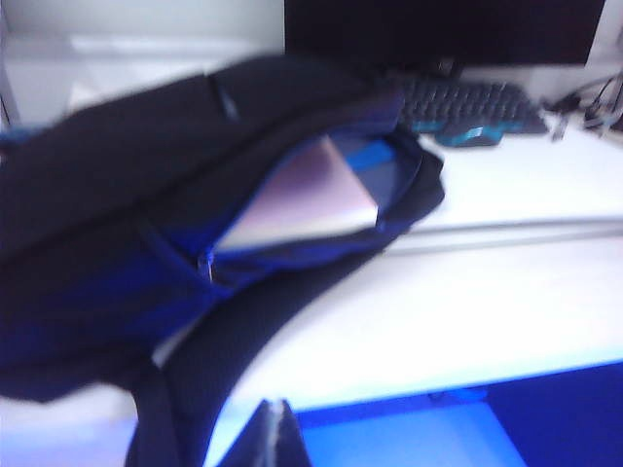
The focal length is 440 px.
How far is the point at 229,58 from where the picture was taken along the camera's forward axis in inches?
30.62

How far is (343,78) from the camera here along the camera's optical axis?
0.444 metres

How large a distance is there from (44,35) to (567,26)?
33.99 inches

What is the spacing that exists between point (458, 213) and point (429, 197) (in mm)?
64

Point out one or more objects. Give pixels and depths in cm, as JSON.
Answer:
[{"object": "book", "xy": [297, 198], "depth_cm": 39.9}]

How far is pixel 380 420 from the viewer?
3.755 ft

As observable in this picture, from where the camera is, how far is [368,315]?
0.413m

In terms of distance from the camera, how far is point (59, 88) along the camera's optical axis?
73.3 cm

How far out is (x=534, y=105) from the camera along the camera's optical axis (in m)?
0.744

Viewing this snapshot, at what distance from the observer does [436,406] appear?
1.193 m

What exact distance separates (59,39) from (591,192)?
0.820 metres

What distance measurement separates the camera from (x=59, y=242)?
0.301 m

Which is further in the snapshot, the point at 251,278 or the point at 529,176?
the point at 529,176

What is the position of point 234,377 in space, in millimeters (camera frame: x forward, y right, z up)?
(327, -63, -105)

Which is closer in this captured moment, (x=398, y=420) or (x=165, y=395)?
(x=165, y=395)

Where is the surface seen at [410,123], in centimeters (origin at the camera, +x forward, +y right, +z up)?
(68.4, 14.0, 17.3)

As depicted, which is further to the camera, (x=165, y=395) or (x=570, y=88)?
(x=570, y=88)

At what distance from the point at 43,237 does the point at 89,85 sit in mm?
546
